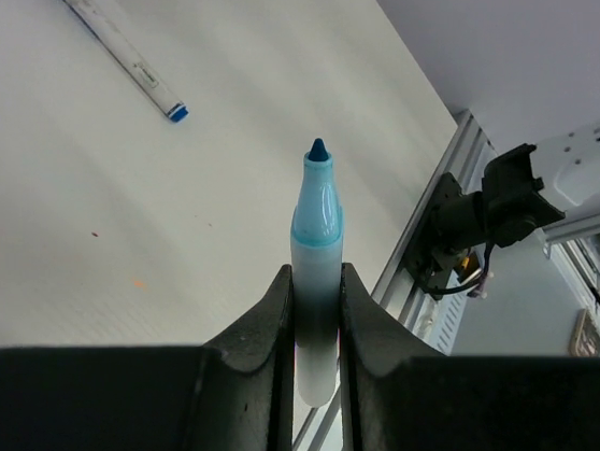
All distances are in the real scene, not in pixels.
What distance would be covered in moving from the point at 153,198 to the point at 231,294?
9.1cm

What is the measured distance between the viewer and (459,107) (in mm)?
735

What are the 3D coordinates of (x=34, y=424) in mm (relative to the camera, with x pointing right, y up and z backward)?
(-20, -15, -33)

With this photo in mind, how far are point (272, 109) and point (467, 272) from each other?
13.14 inches

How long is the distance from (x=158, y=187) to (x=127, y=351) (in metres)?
0.291

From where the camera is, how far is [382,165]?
0.506 meters

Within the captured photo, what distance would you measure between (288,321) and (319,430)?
0.272 meters

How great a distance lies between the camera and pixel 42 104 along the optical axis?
0.904 feet

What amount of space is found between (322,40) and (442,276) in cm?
31.8

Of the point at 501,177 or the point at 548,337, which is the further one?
the point at 548,337

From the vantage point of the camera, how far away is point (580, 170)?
1.228ft

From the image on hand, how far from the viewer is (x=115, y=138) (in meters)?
0.301

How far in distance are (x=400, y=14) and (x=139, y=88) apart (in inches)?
20.70

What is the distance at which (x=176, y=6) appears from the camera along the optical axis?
373 millimetres

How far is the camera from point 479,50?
0.664 m

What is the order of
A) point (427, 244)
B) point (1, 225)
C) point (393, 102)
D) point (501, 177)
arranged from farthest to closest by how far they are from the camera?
1. point (393, 102)
2. point (427, 244)
3. point (501, 177)
4. point (1, 225)

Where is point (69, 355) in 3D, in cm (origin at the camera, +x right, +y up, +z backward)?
(-1.9, -1.1, -3.6)

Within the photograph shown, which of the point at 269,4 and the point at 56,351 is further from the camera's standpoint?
the point at 269,4

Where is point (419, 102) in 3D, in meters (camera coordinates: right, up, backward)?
(0.181, 0.185, -0.624)

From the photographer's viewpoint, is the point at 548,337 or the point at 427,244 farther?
the point at 548,337

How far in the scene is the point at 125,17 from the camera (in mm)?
335

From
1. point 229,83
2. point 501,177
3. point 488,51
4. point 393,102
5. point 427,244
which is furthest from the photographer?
point 488,51

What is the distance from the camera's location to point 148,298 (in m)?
0.282
